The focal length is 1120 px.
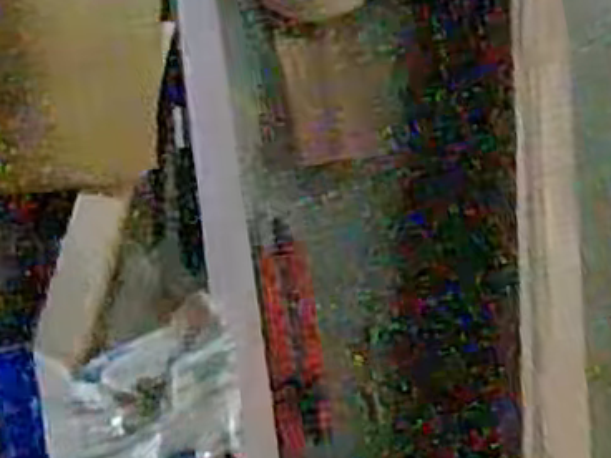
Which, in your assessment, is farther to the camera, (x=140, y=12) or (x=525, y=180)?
(x=140, y=12)

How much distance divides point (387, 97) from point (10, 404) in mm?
295

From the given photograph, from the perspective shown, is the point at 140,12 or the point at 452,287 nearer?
the point at 452,287

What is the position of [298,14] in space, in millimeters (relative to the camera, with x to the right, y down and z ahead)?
(-5, -143, 742)

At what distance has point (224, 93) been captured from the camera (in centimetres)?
71.0

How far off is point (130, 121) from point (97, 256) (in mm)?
102

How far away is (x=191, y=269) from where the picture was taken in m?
0.640

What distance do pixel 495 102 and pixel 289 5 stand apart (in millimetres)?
158

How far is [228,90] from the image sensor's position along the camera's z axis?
71.2 centimetres

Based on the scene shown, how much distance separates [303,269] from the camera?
0.647m

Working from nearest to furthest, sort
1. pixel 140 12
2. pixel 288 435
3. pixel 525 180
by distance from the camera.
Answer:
pixel 288 435 < pixel 525 180 < pixel 140 12

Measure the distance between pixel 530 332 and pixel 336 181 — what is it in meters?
0.151

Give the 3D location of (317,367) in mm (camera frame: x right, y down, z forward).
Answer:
(7, 76, 616)

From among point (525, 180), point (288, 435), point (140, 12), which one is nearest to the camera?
point (288, 435)

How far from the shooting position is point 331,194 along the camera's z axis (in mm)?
674

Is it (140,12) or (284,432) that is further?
(140,12)

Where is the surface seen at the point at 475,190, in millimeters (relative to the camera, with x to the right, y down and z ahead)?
(98, -23, 656)

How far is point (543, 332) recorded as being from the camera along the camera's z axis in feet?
1.998

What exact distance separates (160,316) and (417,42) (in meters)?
0.247

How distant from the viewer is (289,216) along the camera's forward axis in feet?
2.187

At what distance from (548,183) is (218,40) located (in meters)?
0.230

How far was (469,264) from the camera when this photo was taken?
633 millimetres

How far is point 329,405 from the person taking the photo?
1.987 feet
